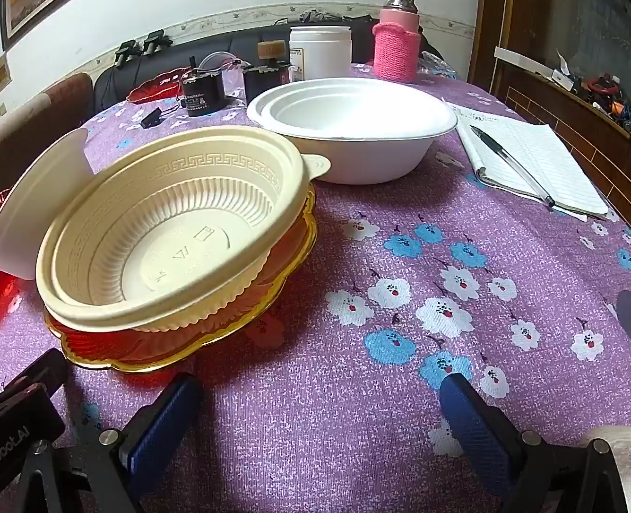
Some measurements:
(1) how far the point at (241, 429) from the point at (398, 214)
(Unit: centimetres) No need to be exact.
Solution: roughly 15 cm
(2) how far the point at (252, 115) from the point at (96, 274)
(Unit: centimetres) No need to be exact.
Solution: roughly 14 cm
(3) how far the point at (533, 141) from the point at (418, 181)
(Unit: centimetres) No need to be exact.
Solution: roughly 23 cm
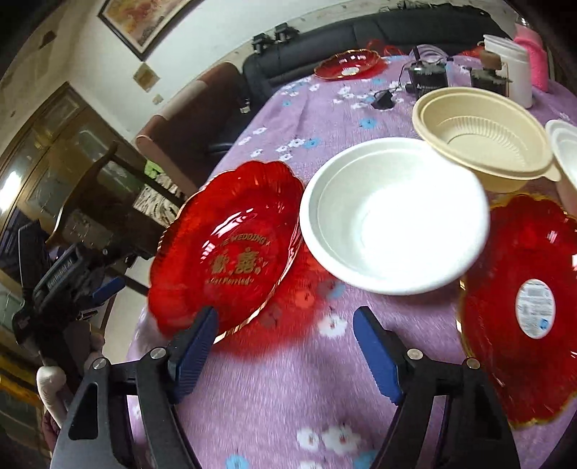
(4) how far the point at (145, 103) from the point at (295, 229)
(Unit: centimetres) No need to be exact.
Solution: roughly 277 cm
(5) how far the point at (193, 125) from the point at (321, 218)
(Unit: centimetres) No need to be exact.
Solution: roughly 133 cm
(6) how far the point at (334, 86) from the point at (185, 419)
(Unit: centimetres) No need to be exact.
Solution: roughly 58 cm
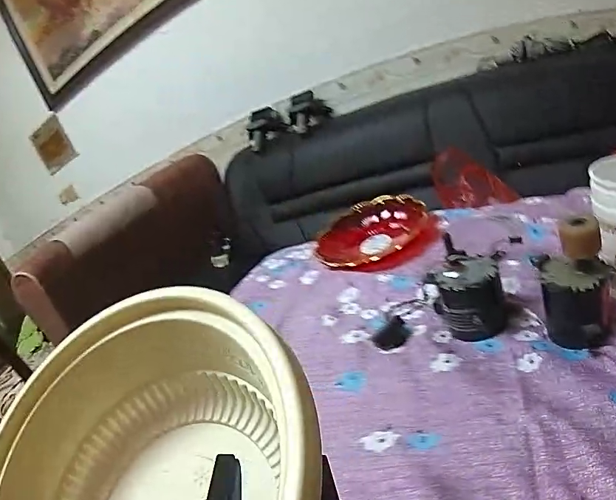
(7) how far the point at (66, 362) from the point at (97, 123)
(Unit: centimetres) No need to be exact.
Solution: roughly 228 cm
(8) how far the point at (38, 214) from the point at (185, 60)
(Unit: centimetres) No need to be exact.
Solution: roughly 156 cm
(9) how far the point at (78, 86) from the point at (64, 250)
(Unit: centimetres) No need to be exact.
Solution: roughly 121 cm
